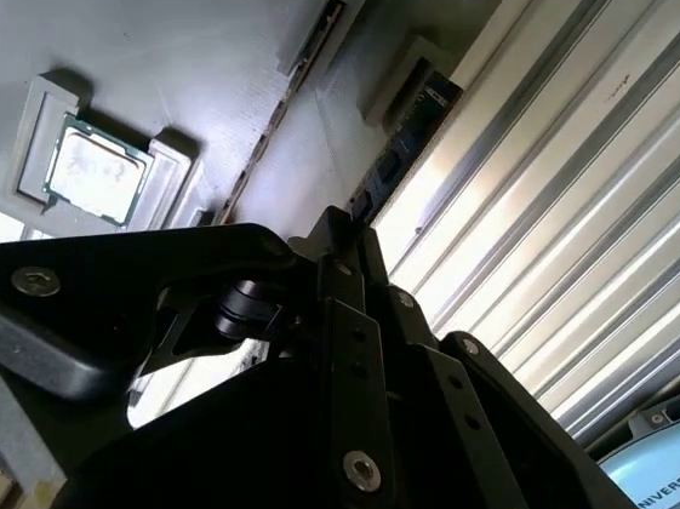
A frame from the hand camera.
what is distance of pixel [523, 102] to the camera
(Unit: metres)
0.199 metres, roughly.
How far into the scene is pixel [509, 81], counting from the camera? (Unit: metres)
Roughly 0.195 metres from the viewpoint.
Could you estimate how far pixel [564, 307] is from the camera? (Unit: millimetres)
Roughly 248 millimetres.
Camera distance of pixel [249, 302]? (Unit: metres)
About 0.105 metres from the camera.
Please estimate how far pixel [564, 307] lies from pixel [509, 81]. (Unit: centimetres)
Around 12.0 centimetres.
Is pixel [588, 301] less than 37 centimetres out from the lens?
yes
